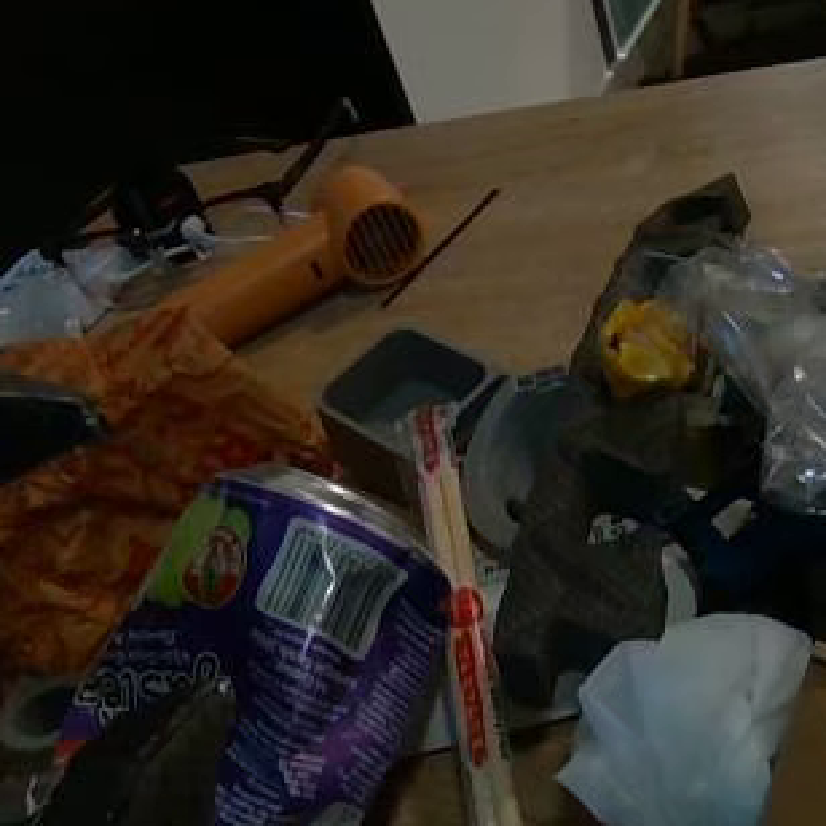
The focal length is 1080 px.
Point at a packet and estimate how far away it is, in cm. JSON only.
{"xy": [258, 677], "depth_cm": 21.6}
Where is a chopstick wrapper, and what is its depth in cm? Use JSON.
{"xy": [489, 808], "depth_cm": 22.1}
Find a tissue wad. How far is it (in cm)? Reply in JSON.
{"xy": [685, 733], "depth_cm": 19.0}
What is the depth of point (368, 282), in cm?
45.0
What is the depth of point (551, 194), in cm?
46.6
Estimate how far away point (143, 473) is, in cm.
29.7
